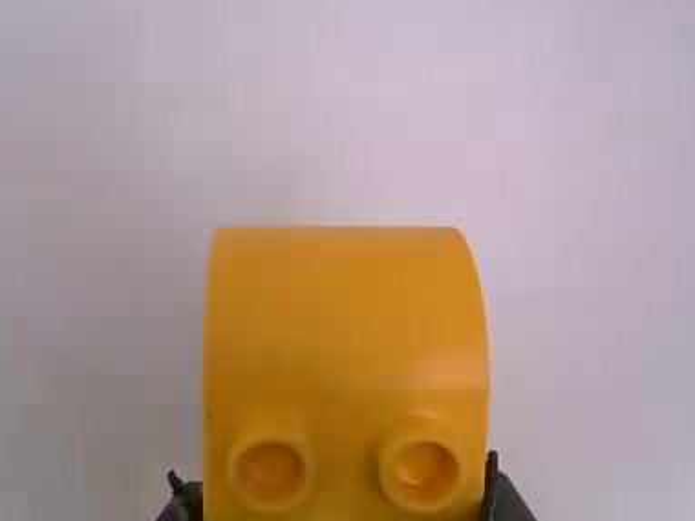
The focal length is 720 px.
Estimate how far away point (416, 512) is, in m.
0.079
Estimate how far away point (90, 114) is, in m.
0.167
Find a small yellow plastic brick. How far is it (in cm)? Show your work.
Location: (346, 404)
Endpoints: (203, 462), (483, 462)
Span in the image = 483 - 203 = 280 px
Actual span ≈ 3.2 cm
Distance = focal length * actual span / span in the image = 720 * 3.2 / 280 = 8.2 cm
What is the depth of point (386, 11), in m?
0.168
